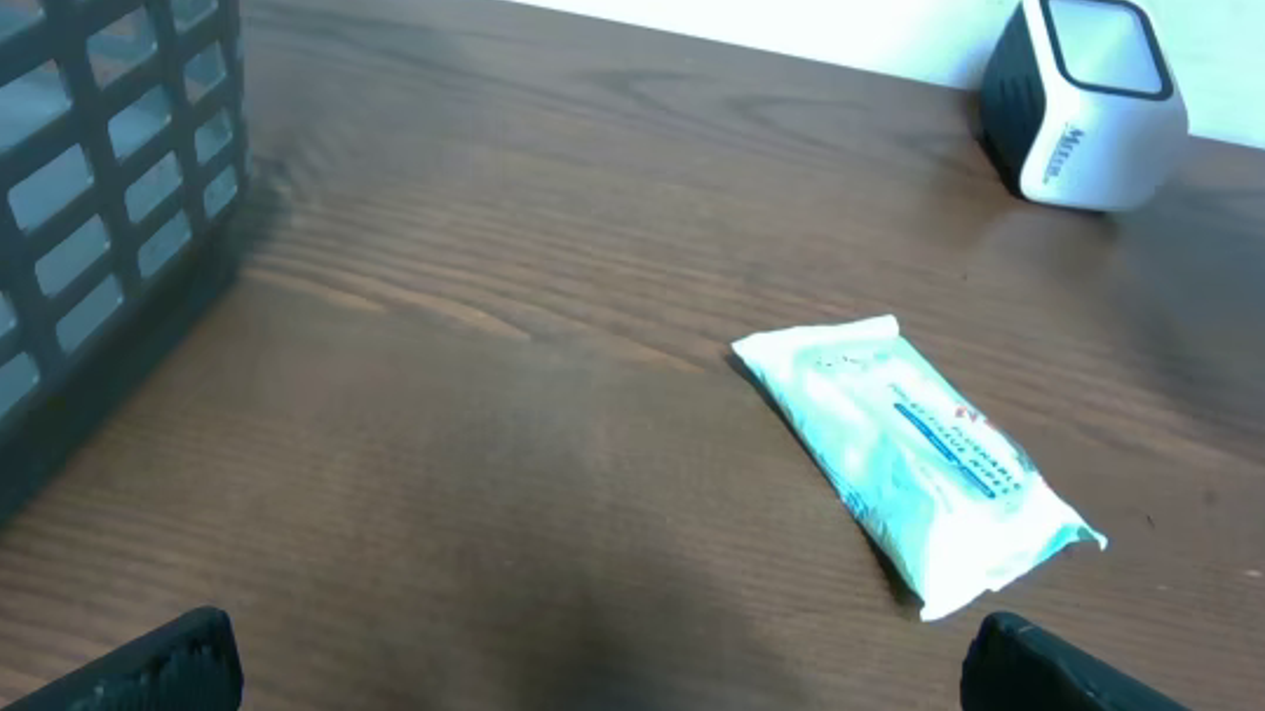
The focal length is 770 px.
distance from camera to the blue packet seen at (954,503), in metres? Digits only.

0.247

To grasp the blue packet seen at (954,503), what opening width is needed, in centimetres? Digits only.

5.8

